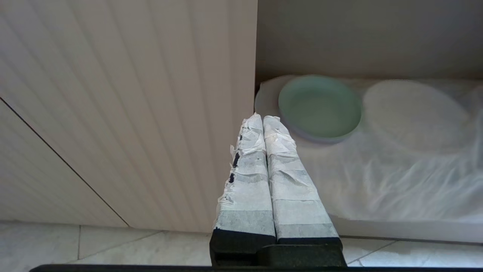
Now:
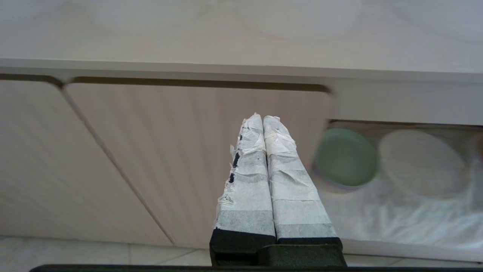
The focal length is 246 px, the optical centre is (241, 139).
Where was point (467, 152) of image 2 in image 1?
[471, 103]
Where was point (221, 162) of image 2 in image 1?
[129, 79]
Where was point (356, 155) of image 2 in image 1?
[336, 107]
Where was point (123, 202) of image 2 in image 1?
[38, 159]
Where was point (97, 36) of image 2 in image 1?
out of view
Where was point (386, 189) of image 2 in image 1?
[372, 145]
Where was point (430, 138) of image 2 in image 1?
[426, 89]
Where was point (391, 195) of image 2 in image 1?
[378, 151]
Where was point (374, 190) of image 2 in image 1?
[356, 146]
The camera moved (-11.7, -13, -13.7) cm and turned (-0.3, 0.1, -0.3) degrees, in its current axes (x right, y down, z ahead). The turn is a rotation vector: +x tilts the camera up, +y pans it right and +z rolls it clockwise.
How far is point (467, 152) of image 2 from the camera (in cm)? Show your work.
In image 1: (471, 103)
Lens distortion: small
With the camera's turn undone = (471, 103) rotated by (0.3, -0.1, 0.3) degrees = (471, 103)
Disparity in y = 103 − 152 = -49 px
Pixels from centre = 103 − 139 = -36 px
Depth = (focal length × move down − pixels from centre × move ahead) / disparity = (246 × (-13) − (-36) × (-13.7)) / (-49) = (-3198 − 493.2) / (-49) = -3691.2 / (-49) = 75.3 cm
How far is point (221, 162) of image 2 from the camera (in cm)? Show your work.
In image 1: (129, 79)
Lens distortion: small
With the camera's turn undone = (129, 79) rotated by (0.3, -0.1, 0.3) degrees = (129, 77)
Disparity in x = 129 − 221 = -92 px
Pixels from centre = 129 − 241 = -112 px
Depth = (focal length × move right − pixels from centre × move ahead) / disparity = (246 × (-11.7) − (-112) × (-13.7)) / (-92) = (-2878.2 − 1534.4) / (-92) = -4412.6 / (-92) = 48.0 cm
